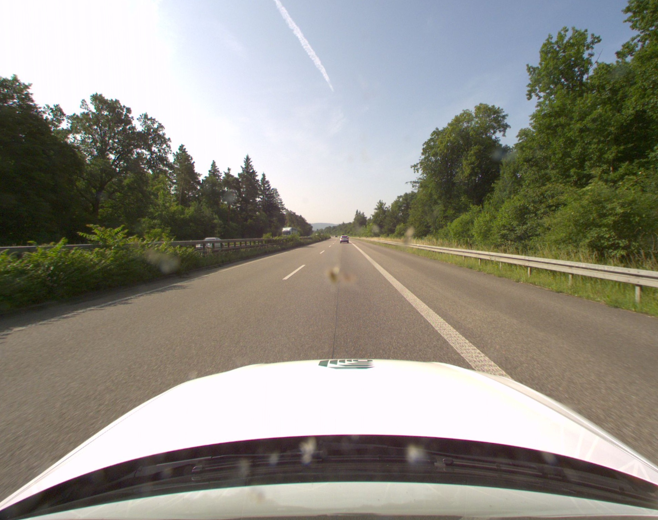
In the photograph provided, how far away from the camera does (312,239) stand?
2939 inches

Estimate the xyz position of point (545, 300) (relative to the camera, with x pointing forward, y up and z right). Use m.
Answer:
(7.29, -0.87, 4.84)

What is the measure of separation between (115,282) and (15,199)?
37.4 meters

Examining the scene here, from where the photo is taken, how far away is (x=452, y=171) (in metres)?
63.4

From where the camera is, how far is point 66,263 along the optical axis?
8.60 metres

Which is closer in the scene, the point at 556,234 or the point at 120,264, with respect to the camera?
the point at 120,264

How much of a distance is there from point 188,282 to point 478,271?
1086 centimetres

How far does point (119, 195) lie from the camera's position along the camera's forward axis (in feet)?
183

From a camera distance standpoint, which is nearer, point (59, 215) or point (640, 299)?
point (640, 299)

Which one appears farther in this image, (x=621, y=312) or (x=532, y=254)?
(x=532, y=254)

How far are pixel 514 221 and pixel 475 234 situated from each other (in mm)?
12243

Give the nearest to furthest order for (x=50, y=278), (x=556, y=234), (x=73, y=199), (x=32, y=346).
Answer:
(x=32, y=346)
(x=50, y=278)
(x=556, y=234)
(x=73, y=199)

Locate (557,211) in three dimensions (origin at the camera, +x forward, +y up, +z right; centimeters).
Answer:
(1384, 210, 992)

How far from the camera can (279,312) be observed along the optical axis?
6630 mm

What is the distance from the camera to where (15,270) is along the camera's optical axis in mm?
7420

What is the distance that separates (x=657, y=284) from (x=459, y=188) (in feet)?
187

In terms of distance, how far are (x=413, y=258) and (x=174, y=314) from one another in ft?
50.8

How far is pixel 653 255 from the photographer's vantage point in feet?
43.4

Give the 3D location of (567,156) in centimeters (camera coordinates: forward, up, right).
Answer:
(2833, 923, 2151)

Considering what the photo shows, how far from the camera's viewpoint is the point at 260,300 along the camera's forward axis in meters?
8.05

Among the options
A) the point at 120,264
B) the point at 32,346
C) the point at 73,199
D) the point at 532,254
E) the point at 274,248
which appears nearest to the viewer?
the point at 32,346

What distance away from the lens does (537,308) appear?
6462 millimetres

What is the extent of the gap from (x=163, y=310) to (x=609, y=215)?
1545 centimetres
